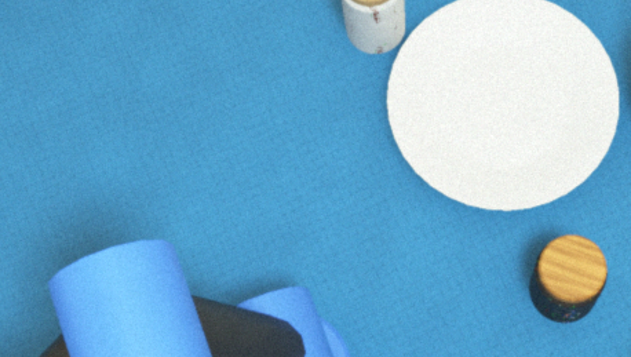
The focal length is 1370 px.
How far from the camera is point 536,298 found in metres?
1.301

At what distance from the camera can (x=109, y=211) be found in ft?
4.612

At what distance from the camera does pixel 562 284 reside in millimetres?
1240

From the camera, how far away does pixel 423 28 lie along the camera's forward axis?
140.9 centimetres

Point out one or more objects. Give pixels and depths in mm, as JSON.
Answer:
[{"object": "jar", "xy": [568, 279], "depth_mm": 1241}, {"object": "plate", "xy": [503, 101], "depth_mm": 1400}]

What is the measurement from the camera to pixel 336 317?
135.5 cm

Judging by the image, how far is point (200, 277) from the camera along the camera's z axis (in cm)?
137.8

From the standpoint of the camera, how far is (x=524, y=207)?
134.6 cm

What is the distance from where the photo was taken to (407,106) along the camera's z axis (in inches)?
54.88
